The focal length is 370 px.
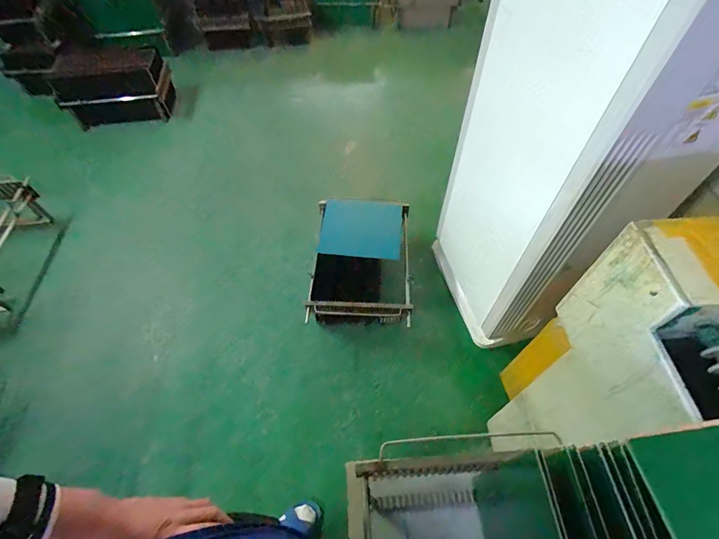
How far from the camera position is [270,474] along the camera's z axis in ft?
4.58

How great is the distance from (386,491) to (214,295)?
127.1cm

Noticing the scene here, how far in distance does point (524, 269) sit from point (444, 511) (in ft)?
2.25

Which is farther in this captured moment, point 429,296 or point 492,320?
point 429,296

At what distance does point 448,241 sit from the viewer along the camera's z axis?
164.6 centimetres

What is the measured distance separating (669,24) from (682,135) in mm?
268

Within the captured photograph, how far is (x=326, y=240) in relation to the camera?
5.346 feet

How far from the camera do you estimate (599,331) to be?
0.63 metres

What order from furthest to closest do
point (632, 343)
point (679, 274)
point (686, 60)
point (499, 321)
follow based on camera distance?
point (499, 321)
point (686, 60)
point (632, 343)
point (679, 274)

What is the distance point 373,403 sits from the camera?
4.989 ft

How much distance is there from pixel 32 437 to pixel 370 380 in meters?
1.46

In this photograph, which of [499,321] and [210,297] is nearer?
[499,321]

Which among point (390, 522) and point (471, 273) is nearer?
point (390, 522)

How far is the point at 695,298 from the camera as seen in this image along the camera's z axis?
462 millimetres

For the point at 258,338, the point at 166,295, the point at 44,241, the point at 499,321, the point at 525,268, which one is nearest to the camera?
the point at 525,268

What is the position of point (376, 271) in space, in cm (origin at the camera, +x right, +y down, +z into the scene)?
(7.3, 0.8, 160.5)

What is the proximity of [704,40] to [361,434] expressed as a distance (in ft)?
4.87

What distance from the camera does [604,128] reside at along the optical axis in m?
0.73

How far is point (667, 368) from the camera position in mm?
492

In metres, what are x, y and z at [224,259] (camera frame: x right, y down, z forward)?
(-0.697, -0.050, 1.918)

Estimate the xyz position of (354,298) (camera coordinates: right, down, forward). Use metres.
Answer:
(-0.024, 0.127, 1.633)

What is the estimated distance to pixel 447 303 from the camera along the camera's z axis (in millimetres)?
1717

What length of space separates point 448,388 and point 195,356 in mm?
1122
